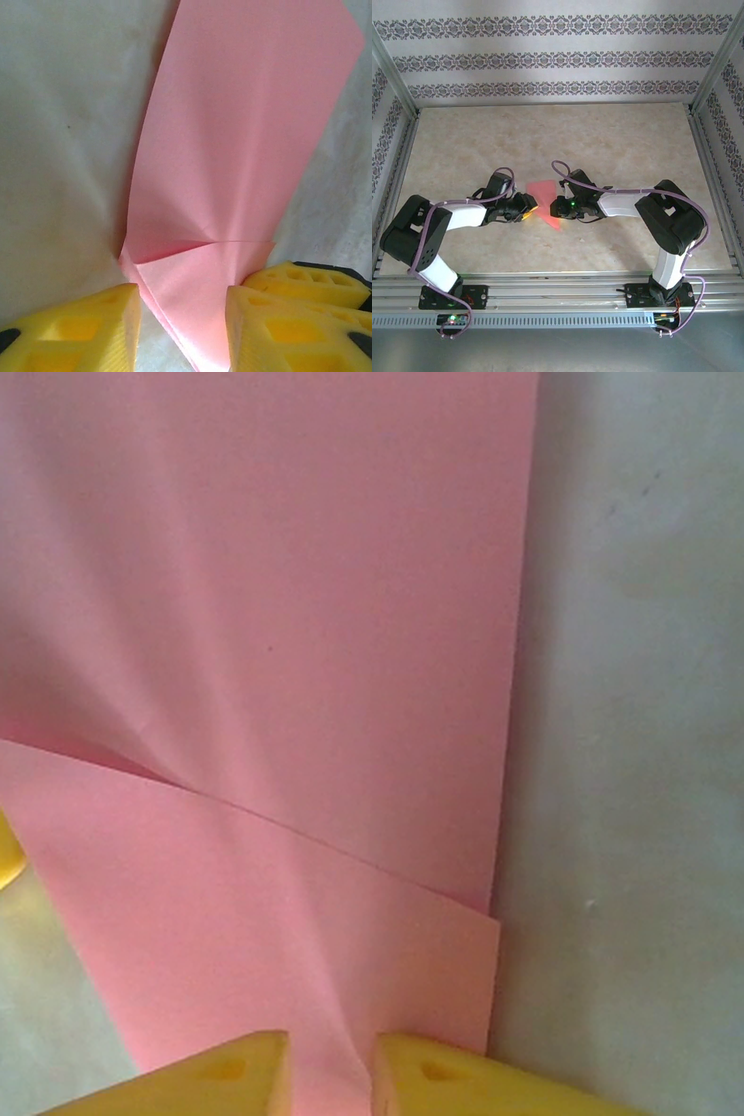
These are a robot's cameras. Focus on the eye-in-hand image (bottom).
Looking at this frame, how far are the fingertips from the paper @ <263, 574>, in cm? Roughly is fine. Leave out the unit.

6

